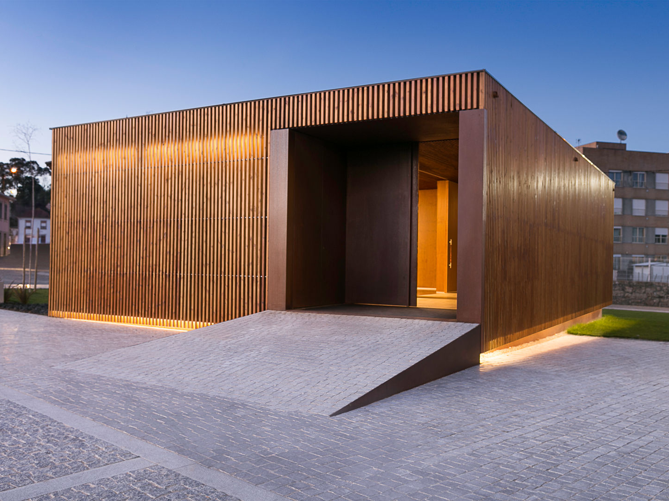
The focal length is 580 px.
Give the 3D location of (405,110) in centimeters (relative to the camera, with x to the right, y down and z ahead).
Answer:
(128, -252, 1045)

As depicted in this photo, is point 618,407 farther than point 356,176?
No

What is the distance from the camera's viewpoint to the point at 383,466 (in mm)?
4526

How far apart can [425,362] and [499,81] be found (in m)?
5.58

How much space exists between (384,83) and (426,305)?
546 centimetres

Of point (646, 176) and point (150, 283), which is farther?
point (646, 176)

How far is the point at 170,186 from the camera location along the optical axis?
13.3 m

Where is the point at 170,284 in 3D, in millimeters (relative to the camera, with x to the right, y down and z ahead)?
(-3731, 764, 13195)

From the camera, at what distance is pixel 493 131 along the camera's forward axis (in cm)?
1017

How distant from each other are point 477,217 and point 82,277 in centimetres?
1002

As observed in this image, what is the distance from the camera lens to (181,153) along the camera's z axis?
520 inches

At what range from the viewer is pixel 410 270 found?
1307cm

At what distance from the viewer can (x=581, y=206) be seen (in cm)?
1728

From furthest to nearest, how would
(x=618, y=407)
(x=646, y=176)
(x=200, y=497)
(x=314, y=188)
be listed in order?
(x=646, y=176), (x=314, y=188), (x=618, y=407), (x=200, y=497)

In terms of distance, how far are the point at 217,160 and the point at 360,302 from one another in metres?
4.59

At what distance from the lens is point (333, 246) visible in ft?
43.7

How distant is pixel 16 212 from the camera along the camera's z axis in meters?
63.2

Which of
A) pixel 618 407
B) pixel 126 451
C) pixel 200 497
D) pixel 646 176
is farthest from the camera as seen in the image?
pixel 646 176

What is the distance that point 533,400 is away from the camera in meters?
7.05

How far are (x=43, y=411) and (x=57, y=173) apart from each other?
34.6 feet

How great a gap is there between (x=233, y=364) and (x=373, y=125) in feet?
18.4

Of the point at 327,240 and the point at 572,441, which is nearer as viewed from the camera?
the point at 572,441

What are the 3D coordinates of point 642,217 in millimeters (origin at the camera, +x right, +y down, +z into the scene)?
(26389, -2847, 49982)
